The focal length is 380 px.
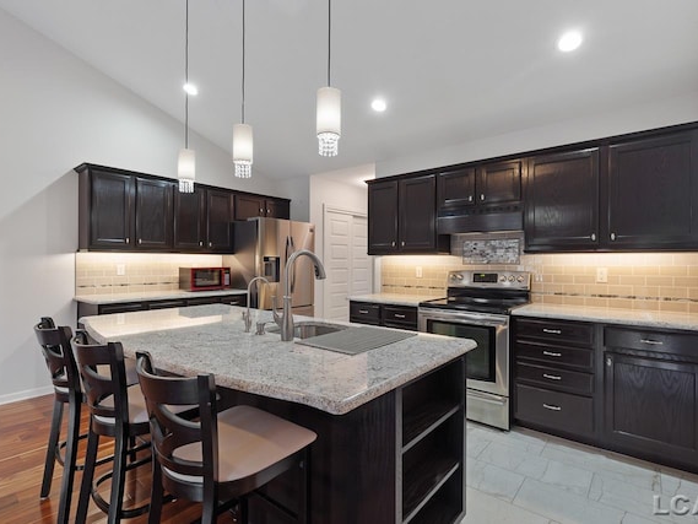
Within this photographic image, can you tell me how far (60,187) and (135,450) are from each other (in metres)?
3.20

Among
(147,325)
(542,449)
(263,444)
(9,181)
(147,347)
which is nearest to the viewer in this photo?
(263,444)

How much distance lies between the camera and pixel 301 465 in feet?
4.48

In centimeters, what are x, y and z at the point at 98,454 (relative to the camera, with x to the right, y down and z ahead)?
(-165, 127, 248)

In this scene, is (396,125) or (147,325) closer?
(147,325)

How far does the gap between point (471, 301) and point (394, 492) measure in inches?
94.4

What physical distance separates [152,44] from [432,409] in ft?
13.3

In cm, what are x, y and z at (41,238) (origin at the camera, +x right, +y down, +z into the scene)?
(-309, -23, 378)

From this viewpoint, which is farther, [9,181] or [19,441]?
[9,181]

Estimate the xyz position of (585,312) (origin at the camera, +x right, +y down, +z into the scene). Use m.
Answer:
(1.77, 0.38, 2.83)

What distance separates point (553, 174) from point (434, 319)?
1.55 m

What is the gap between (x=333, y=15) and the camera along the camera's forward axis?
9.34 ft

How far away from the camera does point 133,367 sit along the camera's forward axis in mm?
2115

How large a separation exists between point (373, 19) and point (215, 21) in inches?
55.3

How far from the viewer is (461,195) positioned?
11.9 ft

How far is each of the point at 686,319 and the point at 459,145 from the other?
2520mm

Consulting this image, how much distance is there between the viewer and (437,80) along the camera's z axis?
324cm

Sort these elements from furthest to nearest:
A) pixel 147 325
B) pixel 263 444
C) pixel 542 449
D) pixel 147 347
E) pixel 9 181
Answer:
pixel 9 181 → pixel 542 449 → pixel 147 325 → pixel 147 347 → pixel 263 444

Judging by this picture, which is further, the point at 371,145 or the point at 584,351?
the point at 371,145

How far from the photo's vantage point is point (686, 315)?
105 inches

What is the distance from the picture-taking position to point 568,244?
305 cm

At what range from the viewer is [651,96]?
2.97 m

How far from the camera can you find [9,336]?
3609 mm
